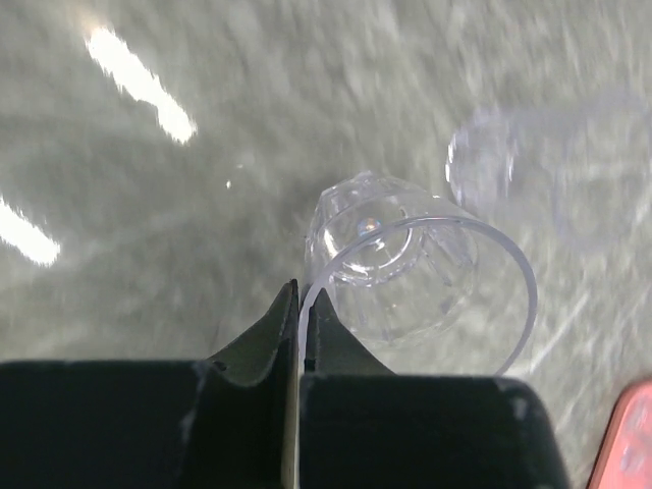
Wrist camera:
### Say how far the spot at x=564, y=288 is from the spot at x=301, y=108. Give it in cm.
Around 31.5 cm

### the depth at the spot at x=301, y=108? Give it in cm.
Around 22.4 cm

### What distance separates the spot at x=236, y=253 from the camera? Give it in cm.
Around 23.0 cm

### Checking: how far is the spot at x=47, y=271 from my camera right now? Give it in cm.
Around 19.1 cm

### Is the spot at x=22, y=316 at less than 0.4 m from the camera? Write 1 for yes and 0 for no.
1

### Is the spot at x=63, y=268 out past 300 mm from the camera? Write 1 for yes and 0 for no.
0

